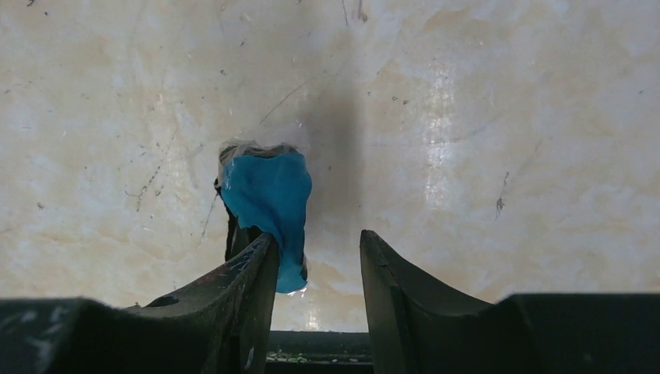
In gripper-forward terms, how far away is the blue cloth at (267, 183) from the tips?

0.4 inches.

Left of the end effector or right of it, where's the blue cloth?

Left.

